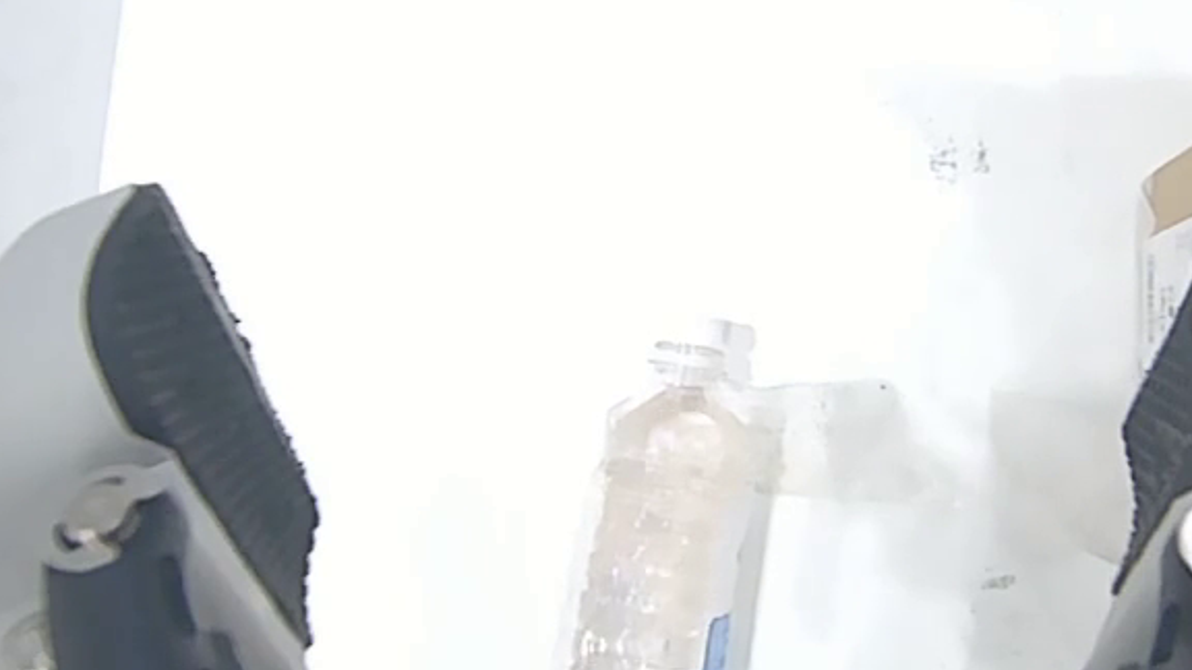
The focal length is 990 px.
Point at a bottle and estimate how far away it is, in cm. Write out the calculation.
Position in the image: (650, 633)
Endpoints: (586, 550), (742, 585)
Size in the image = √((742 - 586)² + (585 - 550)²) = 160 px
Actual size ≈ 6.6 cm
Depth = focal length · actual size / size in the image = 990 · 6.6 / 160 = 40.8 cm
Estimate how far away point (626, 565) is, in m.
0.41
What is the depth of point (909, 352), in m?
0.40
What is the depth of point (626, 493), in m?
0.41
